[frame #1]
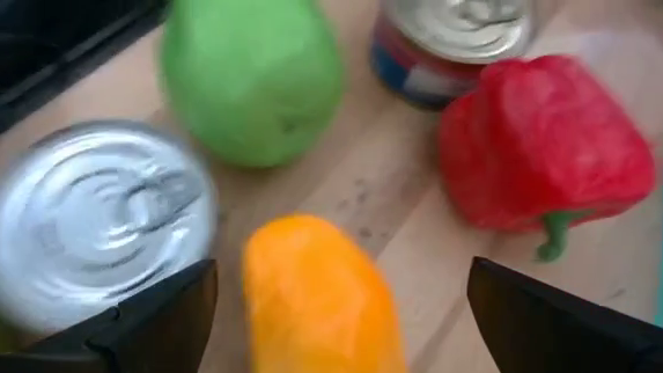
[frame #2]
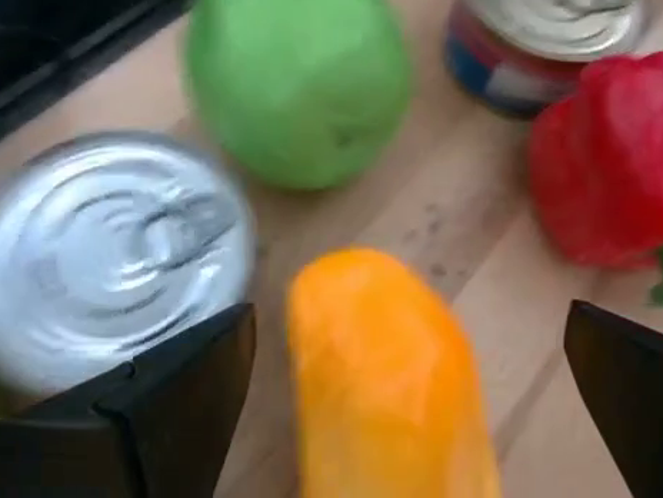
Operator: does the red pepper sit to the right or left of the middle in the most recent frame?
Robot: right
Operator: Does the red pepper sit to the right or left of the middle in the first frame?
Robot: right
